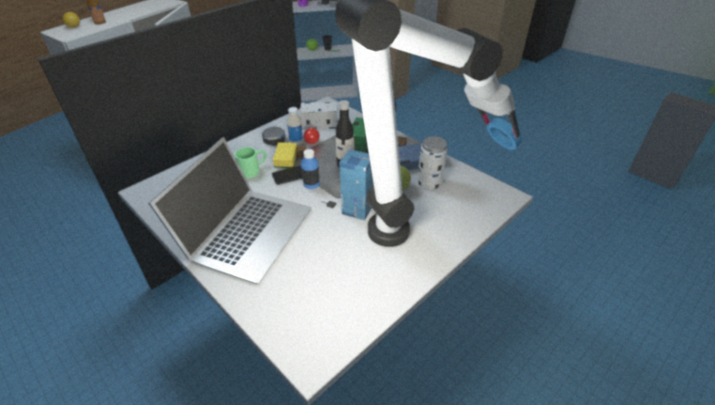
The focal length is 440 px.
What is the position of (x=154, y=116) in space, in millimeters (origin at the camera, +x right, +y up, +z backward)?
(-735, 309, -1582)

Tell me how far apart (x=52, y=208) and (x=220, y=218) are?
167.8 centimetres

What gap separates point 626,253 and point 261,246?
177.8 centimetres

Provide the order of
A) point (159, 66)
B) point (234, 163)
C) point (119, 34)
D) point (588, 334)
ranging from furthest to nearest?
point (119, 34), point (588, 334), point (159, 66), point (234, 163)

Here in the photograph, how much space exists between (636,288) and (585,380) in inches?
22.34

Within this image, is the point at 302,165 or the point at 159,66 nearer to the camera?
the point at 302,165

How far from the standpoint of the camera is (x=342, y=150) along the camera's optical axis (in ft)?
4.726

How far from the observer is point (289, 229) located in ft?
4.115

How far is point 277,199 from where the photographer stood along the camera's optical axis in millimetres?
1354

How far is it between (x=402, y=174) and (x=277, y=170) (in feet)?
1.405

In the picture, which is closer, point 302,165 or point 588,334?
point 302,165

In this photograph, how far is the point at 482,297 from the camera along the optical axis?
192.1 cm

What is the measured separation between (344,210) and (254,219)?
0.265 metres

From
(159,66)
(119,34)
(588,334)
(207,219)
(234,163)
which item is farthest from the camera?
(119,34)

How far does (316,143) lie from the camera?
161.3 centimetres

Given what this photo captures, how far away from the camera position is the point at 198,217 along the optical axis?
1193 mm

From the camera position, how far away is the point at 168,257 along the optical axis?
6.318 feet

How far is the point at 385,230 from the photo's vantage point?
1.211m

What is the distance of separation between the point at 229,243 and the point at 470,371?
1.034m

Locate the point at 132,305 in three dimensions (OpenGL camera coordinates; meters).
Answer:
(-0.970, -0.445, -1.878)

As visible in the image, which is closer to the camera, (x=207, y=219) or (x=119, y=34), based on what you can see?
(x=207, y=219)

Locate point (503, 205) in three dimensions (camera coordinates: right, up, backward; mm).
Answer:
(439, -9, -1352)

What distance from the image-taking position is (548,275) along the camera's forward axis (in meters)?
2.013
